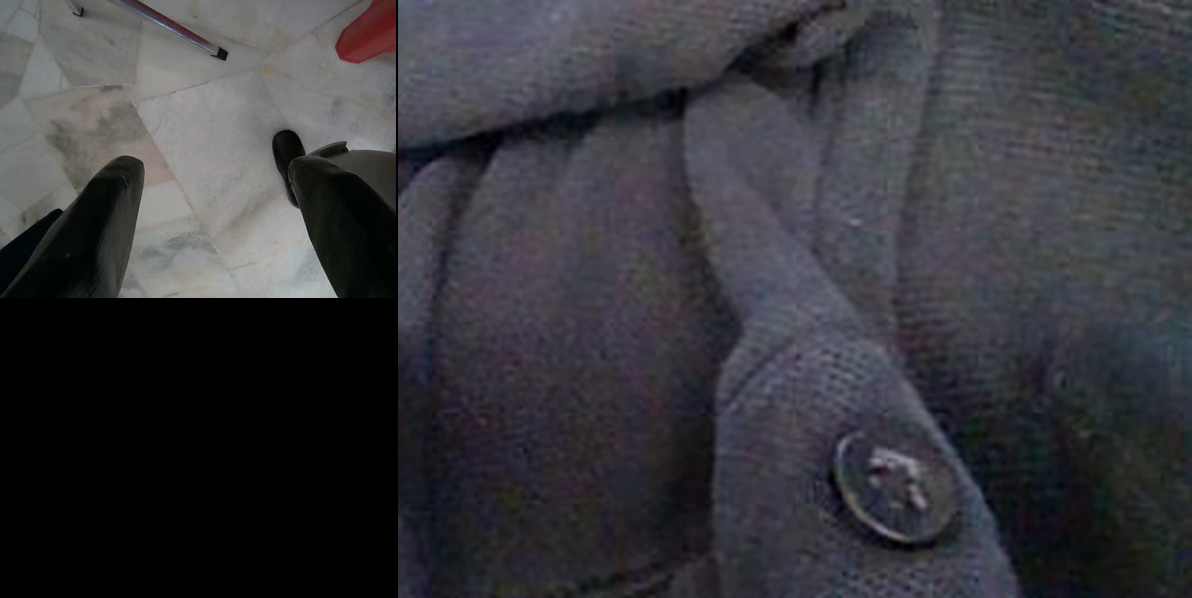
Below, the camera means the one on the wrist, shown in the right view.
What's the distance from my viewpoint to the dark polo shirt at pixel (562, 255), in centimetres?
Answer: I'd say 11.0 centimetres.
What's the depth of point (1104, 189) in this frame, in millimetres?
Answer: Its depth is about 109 millimetres.
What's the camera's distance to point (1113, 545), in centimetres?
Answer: Somewhere near 9.5 centimetres.
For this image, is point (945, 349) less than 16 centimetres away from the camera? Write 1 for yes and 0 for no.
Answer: 1
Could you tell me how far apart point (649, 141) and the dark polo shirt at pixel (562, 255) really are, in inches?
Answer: Approximately 0.6 inches.
